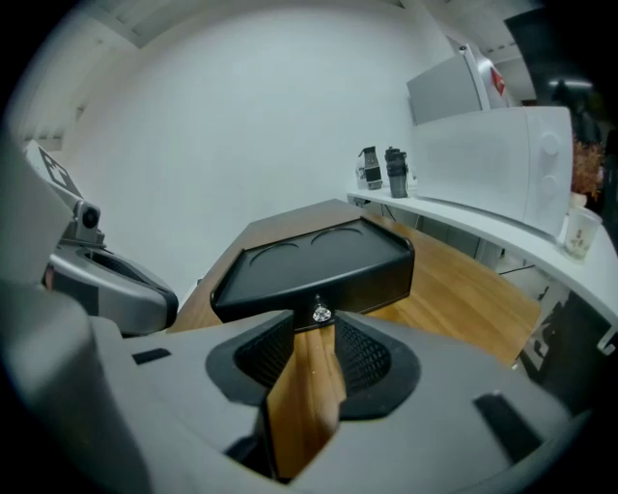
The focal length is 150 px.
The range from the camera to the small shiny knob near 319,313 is 5.8 inches.
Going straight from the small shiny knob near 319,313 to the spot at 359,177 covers 36.3 inches.
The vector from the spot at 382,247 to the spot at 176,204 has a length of 47.8 inches.
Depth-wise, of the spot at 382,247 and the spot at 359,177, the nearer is the spot at 382,247.
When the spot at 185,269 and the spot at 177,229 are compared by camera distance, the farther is the spot at 185,269.
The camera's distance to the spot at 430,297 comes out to 6.2 inches.
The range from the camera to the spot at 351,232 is 9.2 inches.
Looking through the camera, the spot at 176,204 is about 30.7 inches away.
